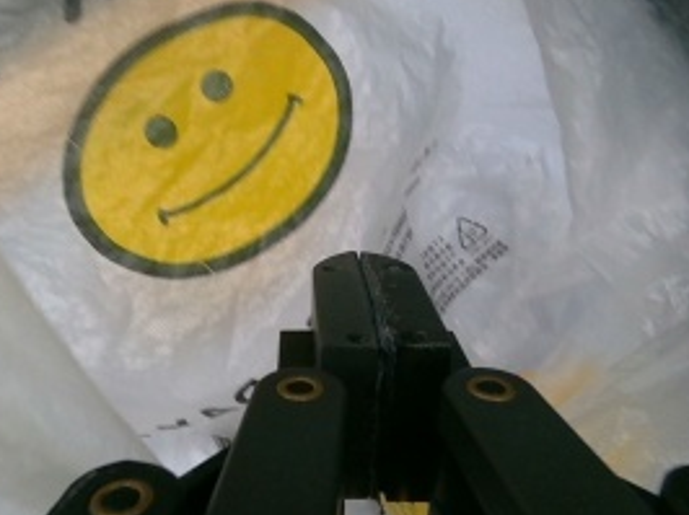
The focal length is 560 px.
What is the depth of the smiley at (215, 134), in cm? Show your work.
Actual span ≈ 12.5 cm
Endpoints: (83, 234), (330, 49)
Span in pixels = √((330 - 83)² + (234 - 49)²) = 309 px
Distance = focal length · actual span / span in pixels = 560 · 12.5 / 309 = 22.7 cm
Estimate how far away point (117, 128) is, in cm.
20.9
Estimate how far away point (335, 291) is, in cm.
10.0
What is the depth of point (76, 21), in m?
0.201
